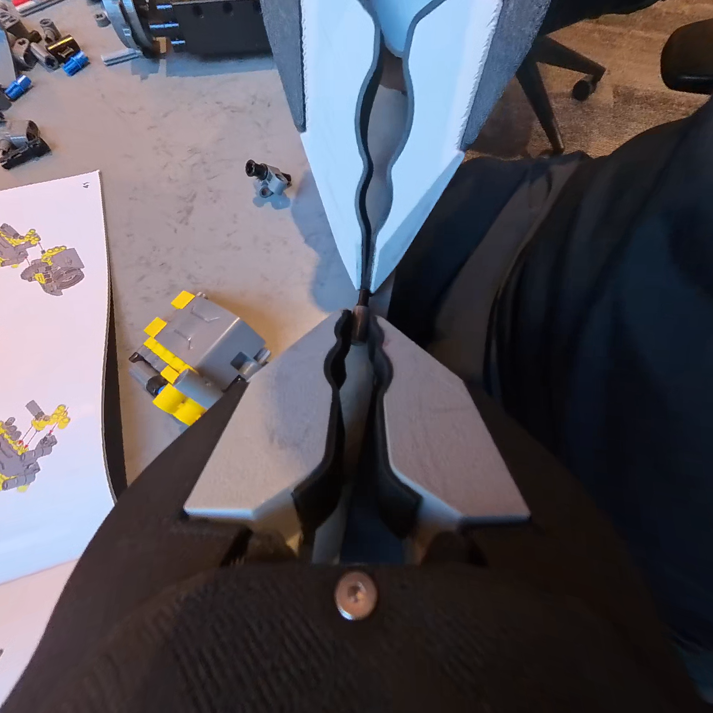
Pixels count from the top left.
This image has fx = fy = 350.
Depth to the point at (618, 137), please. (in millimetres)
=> 1118 millimeters
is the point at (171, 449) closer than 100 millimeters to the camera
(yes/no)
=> yes
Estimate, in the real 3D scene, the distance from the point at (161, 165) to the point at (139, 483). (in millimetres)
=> 183 millimeters
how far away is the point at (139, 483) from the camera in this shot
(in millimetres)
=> 70 millimeters
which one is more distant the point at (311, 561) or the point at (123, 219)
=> the point at (123, 219)
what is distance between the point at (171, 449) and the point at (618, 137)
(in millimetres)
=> 1555 millimeters
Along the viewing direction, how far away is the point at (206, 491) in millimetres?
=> 69 millimeters
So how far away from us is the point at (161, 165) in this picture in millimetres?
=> 187 millimeters
